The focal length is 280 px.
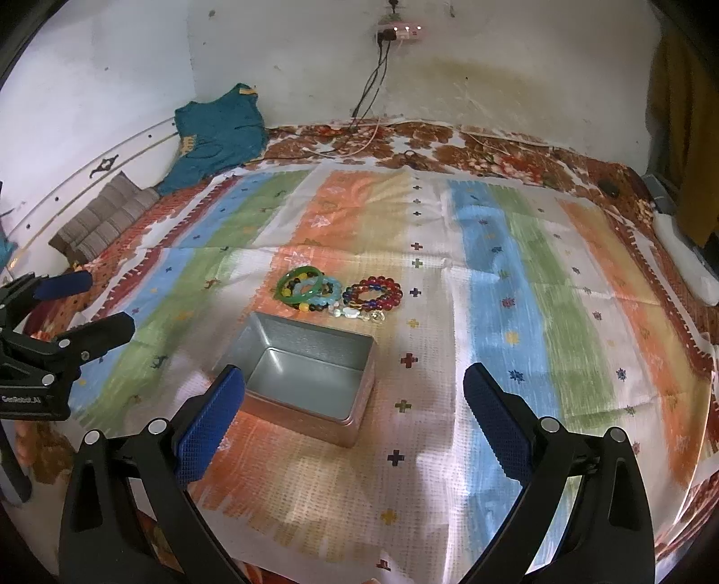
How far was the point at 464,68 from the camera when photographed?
68.7 cm

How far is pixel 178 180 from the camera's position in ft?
2.446

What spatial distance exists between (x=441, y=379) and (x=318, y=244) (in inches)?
12.24

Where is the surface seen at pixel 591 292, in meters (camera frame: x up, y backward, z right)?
(0.002, -0.360, 0.412)

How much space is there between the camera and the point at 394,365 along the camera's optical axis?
29.9 centimetres

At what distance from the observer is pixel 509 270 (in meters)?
0.391

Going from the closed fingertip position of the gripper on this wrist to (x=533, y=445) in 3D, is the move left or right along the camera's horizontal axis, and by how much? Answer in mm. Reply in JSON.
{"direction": "right", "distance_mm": 48}

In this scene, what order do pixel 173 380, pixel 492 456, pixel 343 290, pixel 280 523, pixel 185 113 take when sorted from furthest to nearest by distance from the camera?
pixel 185 113, pixel 343 290, pixel 173 380, pixel 492 456, pixel 280 523

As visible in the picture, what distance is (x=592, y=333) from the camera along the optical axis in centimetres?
30.3

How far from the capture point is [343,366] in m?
0.297

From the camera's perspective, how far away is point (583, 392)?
0.243m

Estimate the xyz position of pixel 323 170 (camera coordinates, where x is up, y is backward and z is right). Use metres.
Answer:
(0.342, -0.709, -0.097)

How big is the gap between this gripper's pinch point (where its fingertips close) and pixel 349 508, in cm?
15.7

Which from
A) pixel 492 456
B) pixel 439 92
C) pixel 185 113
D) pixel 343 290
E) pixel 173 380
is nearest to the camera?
pixel 492 456

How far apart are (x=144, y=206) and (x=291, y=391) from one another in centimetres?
80.9

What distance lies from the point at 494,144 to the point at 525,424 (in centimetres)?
98.2

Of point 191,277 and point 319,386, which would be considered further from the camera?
point 191,277

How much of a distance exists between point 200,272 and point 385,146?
69.0cm

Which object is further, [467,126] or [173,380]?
[467,126]

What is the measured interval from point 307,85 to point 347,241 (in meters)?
0.863

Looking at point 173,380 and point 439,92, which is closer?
point 173,380

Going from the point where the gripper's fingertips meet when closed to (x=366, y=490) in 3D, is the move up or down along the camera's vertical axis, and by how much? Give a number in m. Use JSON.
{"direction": "down", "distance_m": 0.135}

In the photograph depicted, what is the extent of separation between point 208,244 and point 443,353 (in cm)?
47.2

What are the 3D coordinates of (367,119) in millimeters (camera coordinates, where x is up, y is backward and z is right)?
(671, -915, 35)

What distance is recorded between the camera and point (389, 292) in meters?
0.380

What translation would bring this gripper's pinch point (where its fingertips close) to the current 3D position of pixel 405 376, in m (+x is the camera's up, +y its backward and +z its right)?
(-0.052, -0.155, 0.049)

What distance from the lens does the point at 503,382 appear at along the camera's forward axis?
27.4 cm
